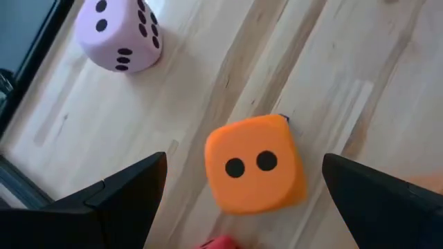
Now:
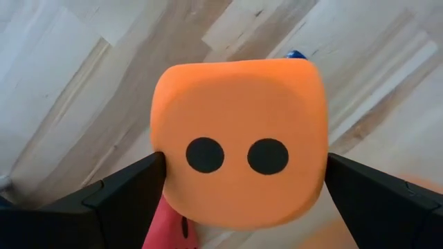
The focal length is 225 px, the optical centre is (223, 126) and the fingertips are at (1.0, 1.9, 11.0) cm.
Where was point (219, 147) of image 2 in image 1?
[241, 161]
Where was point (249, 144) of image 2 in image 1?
[256, 156]
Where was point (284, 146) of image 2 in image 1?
[273, 152]
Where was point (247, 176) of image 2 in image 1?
[258, 174]
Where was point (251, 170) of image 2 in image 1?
[259, 170]
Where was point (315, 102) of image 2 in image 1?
[282, 128]
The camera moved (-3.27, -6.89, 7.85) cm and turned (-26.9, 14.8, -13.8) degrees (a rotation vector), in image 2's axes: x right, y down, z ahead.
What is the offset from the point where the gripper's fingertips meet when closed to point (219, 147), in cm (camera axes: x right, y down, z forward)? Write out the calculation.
Same point in image 1: (241, 161)
Lens distortion: small
Corrected for the turn = (241, 161) rotated by (26.9, -14.8, 13.8) degrees = (185, 49)
Shift in y = 49 - 147 = -98 px
Pixels from centre = 49 - 126 = -77 px
Depth = (focal length · move down - pixels from centre · move ahead) / shift = (225 · (-6.89) - (-77) · 7.85) / (-98) = (-1550.25 - (-604.45)) / (-98) = -945.8 / (-98) = 9.7 cm
Right of the camera = (x - centre x) · depth / focal length = (219 - 223) · 9.7 / 225 = -0.2 cm
Down from the camera = (y - centre y) · depth / focal length = (147 - 126) · 9.7 / 225 = 0.9 cm
Offset = (right, down, depth) - fingertips = (-0.2, 0.9, 9.7) - (1.0, 1.9, 11.0) = (-1.2, -1.0, -1.3) cm
Would closing now pinch that exact spot? maybe
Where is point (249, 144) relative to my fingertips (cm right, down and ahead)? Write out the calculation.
Same point in image 1: (256, 156)
Lens distortion: small
Corrected for the turn = (256, 156) rotated by (26.9, -14.8, 13.8) degrees = (202, 48)
Shift in y = 48 - 144 = -96 px
Pixels from centre = 48 - 126 = -78 px
Depth = (focal length · move down - pixels from centre · move ahead) / shift = (225 · (-6.89) - (-78) · 7.85) / (-96) = (-1550.25 - (-612.3)) / (-96) = -937.95 / (-96) = 9.8 cm
Right of the camera = (x - centre x) · depth / focal length = (249 - 223) · 9.8 / 225 = 1.1 cm
Down from the camera = (y - centre y) · depth / focal length = (144 - 126) · 9.8 / 225 = 0.8 cm
Offset = (right, down, depth) - fingertips = (1.1, 0.8, 9.8) - (1.0, 1.9, 11.0) = (0.1, -1.1, -1.2) cm
Would closing now pinch that exact spot? maybe
